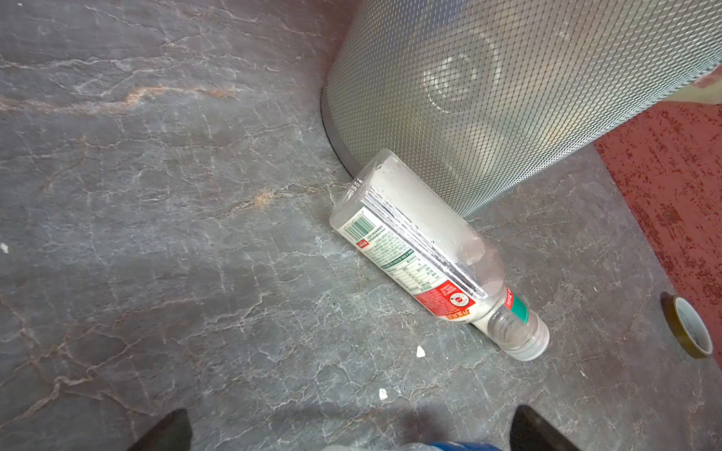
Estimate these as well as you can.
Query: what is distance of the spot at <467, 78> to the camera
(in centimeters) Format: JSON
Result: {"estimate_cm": 22.3}
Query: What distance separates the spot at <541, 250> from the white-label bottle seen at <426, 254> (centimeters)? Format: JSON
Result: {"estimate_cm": 26.5}
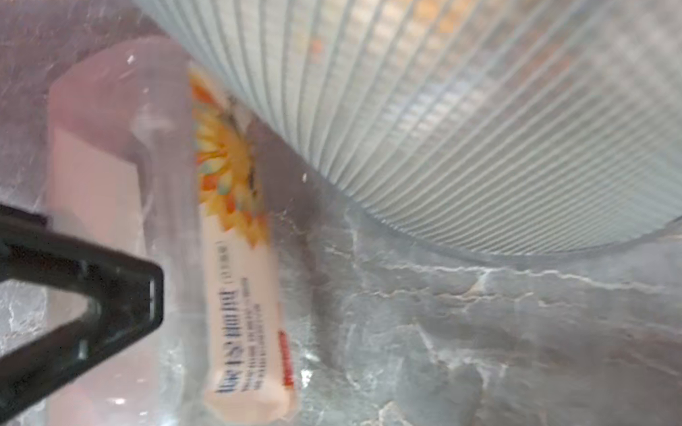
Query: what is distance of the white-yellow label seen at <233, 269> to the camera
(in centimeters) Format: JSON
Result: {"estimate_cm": 14.0}
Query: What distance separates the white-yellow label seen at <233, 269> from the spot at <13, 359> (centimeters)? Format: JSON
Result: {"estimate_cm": 5.4}
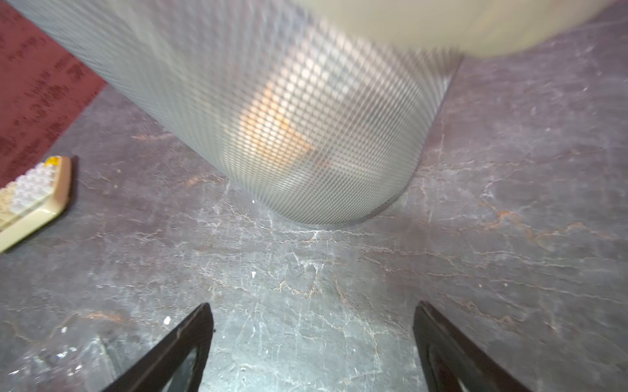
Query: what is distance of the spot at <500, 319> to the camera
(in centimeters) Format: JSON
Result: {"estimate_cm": 17.0}
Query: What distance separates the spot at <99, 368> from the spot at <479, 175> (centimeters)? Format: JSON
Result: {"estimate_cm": 43.2}
